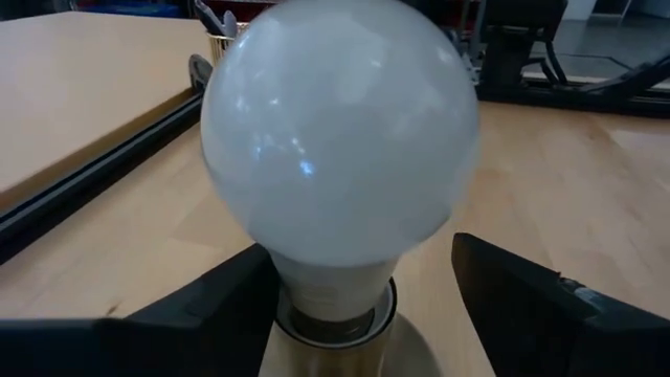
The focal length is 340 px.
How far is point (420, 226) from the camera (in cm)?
6.6
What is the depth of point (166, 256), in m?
0.221
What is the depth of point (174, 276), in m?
0.207
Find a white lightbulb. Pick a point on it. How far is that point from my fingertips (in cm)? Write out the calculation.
Where the fingertips would meet: pixel (368, 250), depth ≈ 11.0 cm
White lightbulb: pixel (340, 120), depth ≈ 5.8 cm
Ahead = object depth - fingertip depth = 5.8 - 11.0 = -5.2 cm
Right of the fingertips ≈ -1.0 cm
Down from the fingertips ≈ -3.1 cm
Total distance = √(ahead² + right² + down²) = √((-5.2)² + (-1.0)² + (-3.1)²) = 6.1 cm
